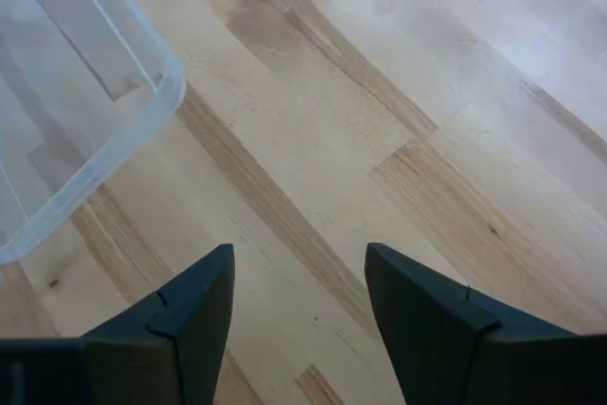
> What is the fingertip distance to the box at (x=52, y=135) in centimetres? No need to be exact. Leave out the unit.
18
